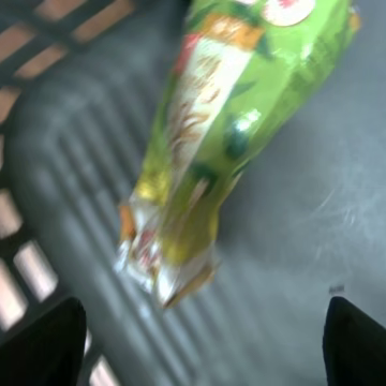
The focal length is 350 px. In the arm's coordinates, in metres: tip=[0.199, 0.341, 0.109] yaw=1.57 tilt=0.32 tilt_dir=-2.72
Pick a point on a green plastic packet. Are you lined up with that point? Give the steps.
Green plastic packet: pixel (208, 139)
Going straight down, the gripper lands at: (219, 232)
Gap right in the image ≈ 0.001 m
Gap up in the image ≈ 0.047 m
Image right, in the arm's axes = (cos(yaw), sin(yaw)) = (cos(1.57), sin(1.57)) = (0.001, 1.000)
Image up, in the arm's axes = (-sin(yaw), cos(yaw)) = (-1.000, 0.001)
Move = gap right · image right + gap up · image up = 0.001 · (0.001, 1.000) + 0.047 · (-1.000, 0.001) = (-0.047, 0.001) m
Goal = tip + move = (0.199, 0.341) + (-0.047, 0.001) = (0.152, 0.342) m
Length of the move = √((-0.047)² + 0.001²) = 0.047 m
Lined up (within 0.02 m)? 0.047 ≥ 0.02, so no
